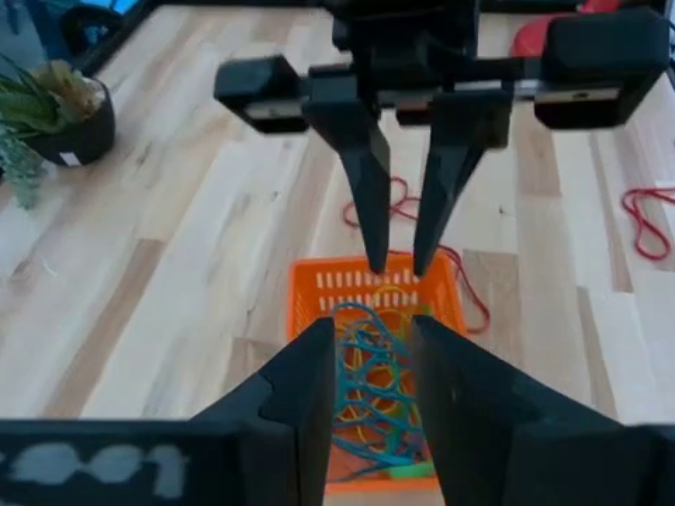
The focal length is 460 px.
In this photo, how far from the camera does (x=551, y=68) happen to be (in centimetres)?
17.0

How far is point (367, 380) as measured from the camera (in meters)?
0.318

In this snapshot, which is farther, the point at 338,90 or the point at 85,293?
the point at 85,293

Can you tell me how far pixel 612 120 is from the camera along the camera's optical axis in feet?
0.646

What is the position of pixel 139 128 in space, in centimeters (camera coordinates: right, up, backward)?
(-23.2, 14.6, -53.2)

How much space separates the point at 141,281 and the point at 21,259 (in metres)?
0.127

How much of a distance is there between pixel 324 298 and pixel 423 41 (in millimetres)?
210

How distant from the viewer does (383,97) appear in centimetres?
21.0

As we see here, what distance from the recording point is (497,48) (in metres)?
0.601

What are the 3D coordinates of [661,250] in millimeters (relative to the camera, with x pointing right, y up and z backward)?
(275, 2, -384)

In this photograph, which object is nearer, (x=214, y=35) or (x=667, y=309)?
(x=667, y=309)

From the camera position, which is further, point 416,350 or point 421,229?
point 421,229

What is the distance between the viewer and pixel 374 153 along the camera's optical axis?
0.208 metres

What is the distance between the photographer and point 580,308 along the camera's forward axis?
354 millimetres

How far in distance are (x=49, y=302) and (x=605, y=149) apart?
0.548 m

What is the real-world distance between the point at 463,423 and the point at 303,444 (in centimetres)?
3.0

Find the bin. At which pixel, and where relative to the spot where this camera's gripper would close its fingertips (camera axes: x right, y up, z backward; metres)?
[440, 293], offset (0.064, -0.008, -0.216)

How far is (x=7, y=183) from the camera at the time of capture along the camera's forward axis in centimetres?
48.5
